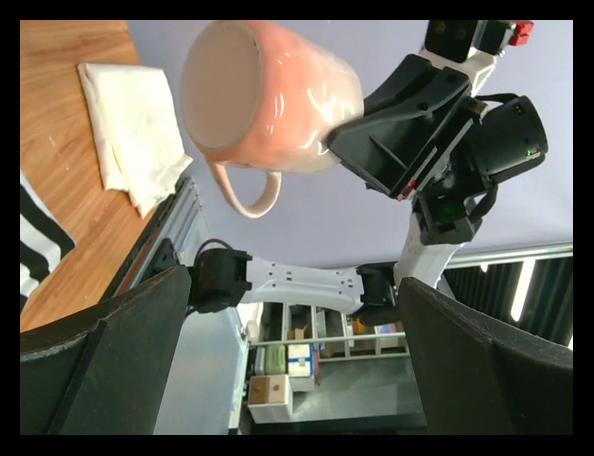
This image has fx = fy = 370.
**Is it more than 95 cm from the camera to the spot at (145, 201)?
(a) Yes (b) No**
(b)

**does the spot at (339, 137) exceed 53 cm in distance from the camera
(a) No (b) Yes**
(a)

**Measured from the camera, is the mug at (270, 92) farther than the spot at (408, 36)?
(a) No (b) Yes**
(a)

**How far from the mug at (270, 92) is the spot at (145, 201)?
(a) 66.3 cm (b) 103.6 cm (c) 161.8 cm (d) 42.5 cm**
(d)

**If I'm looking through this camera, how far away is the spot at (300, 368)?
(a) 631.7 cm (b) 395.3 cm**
(b)

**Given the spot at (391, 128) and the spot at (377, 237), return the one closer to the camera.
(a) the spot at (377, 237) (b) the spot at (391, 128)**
(b)

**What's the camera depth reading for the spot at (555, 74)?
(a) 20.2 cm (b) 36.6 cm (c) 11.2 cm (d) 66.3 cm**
(d)

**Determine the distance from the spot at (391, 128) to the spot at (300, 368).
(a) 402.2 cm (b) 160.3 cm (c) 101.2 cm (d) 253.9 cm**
(a)

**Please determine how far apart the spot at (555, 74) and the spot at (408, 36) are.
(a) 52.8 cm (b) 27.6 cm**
(b)

